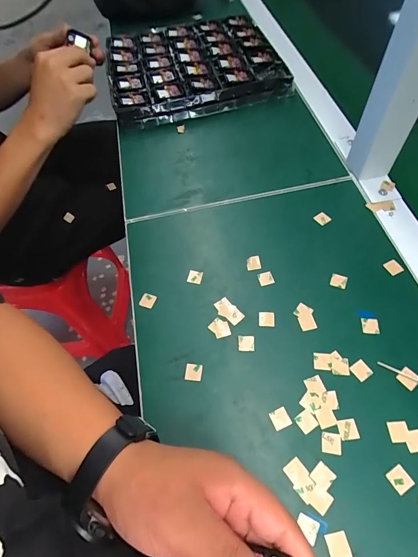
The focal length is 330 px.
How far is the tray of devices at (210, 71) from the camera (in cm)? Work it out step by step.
Edge pixels: (109, 93), (282, 59)
True size ≈ 30.1 cm
Size in the image = √((282 - 109)² + (93 - 59)²) = 176 px
Distance = focal length · true size / size in the image = 330 · 30.1 / 176 = 56.4 cm
